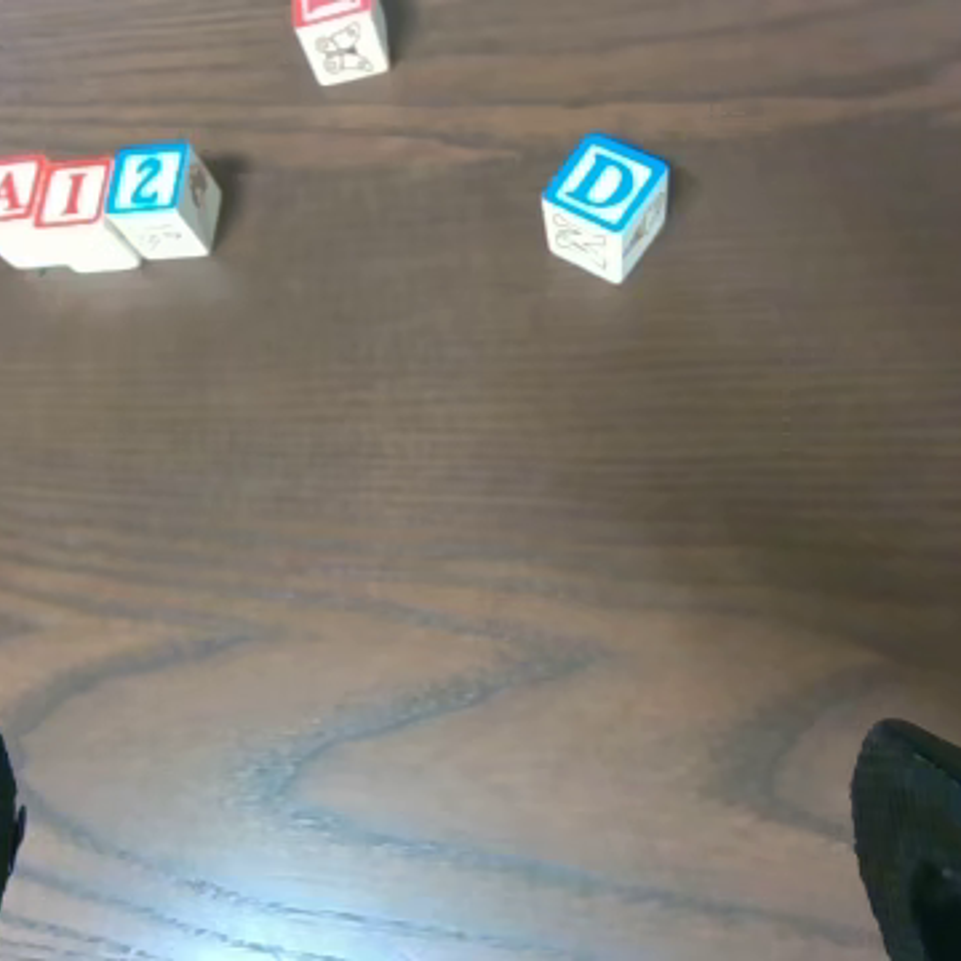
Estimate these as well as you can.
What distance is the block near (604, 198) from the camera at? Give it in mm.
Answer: Estimated at 270 mm.
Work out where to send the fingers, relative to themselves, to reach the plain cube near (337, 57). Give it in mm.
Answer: Head 35 mm to the left, 80 mm up and 303 mm forward.
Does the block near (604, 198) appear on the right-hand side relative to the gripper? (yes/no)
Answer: yes
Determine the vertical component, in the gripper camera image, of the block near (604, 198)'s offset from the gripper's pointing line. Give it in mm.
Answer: Around 38 mm up, I think.
